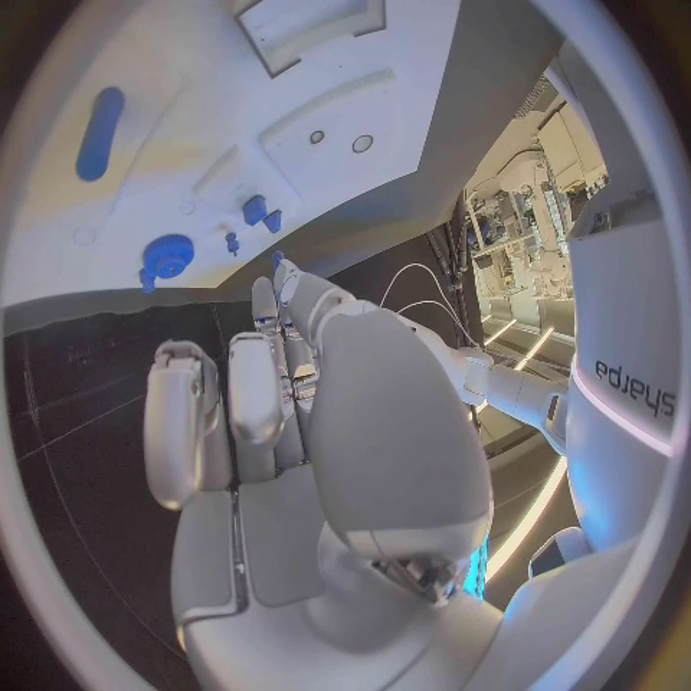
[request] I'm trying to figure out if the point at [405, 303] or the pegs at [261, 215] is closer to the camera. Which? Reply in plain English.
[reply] The pegs at [261, 215] sits closer.
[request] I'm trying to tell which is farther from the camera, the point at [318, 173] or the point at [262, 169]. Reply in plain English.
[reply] The point at [318, 173], I'd say.
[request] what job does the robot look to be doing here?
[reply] It seems to be handling small blue parts at a white work surface, possibly for an assembly task.
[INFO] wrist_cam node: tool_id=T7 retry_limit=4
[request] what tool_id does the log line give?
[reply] T7
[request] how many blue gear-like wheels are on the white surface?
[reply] Just one
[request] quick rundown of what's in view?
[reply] A grey robot hand, a white panel with blue parts on it, a white robot body, a dark floor and some light strips in the background.
